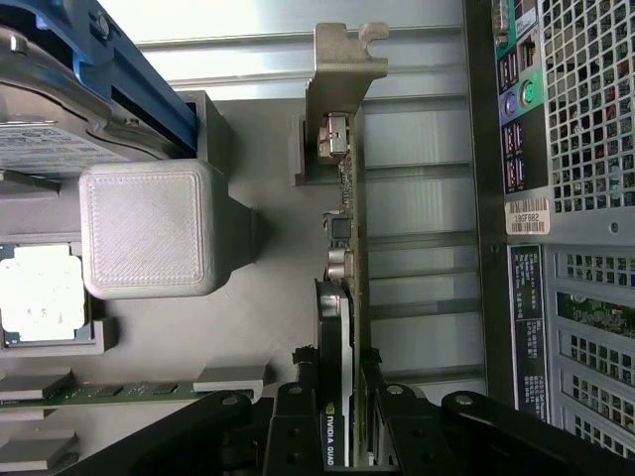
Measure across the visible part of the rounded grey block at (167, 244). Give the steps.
Actual span: about 2.8 cm
Edge pixels: (164, 162), (170, 297)
Span in pixels = sqrt((170 - 164)^2 + (297 - 162)^2) = 135 px
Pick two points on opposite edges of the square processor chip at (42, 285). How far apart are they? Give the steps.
Actual span: about 4.9 cm
Edge pixels: (42, 246), (42, 340)
Span in pixels = 340 - 246 = 94 px
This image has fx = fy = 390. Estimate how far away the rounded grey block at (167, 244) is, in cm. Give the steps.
Distance = focal length * actual span / span in pixels = 390 * 2.8 / 135 = 8.1 cm
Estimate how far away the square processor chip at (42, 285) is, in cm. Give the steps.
Distance = focal length * actual span / span in pixels = 390 * 4.9 / 94 = 20.3 cm
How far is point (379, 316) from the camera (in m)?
0.23
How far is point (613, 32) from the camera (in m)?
0.13
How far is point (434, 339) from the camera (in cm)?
22.7
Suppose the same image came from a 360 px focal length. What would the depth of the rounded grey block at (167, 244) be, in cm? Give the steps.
Distance = focal length * actual span / span in pixels = 360 * 2.8 / 135 = 7.5 cm
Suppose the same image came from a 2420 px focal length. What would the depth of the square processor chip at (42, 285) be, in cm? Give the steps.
Distance = focal length * actual span / span in pixels = 2420 * 4.9 / 94 = 126.1 cm
